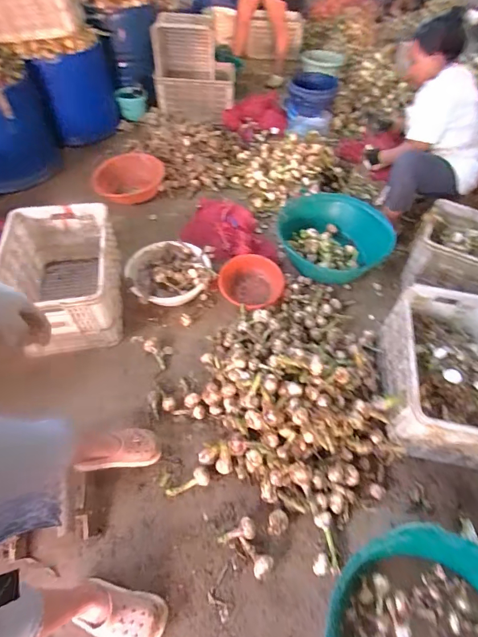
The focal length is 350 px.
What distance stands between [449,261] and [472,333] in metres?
0.358

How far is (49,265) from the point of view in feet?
5.613

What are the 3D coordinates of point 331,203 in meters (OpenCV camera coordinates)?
(0.506, -0.621, 1.847)

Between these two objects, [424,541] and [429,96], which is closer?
[424,541]

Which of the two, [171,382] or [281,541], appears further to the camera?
[171,382]

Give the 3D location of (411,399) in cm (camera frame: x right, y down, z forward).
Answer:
(53.5, 24.8, 103.5)

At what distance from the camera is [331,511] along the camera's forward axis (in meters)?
1.084

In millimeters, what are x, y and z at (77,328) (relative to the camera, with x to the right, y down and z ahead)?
(-618, 39, 1363)

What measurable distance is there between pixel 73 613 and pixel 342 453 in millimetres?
832

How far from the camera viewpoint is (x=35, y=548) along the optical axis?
1032 mm

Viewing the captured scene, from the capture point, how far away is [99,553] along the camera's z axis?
1032mm

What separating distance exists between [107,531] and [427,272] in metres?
1.636

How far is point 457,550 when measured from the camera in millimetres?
882

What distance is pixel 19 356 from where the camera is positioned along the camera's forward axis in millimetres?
1463

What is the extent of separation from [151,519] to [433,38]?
7.250ft

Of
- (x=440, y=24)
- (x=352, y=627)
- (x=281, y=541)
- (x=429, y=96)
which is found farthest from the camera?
(x=429, y=96)

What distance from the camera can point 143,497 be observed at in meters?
1.119

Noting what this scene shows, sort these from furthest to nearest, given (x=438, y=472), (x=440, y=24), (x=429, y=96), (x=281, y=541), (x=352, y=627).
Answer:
(x=429, y=96) > (x=440, y=24) > (x=438, y=472) > (x=281, y=541) > (x=352, y=627)

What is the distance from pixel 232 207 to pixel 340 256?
0.701 m

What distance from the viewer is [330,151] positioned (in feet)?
7.434

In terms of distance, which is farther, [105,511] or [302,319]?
[302,319]

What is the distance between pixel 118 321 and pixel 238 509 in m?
0.902

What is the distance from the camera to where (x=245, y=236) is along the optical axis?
1.775 meters
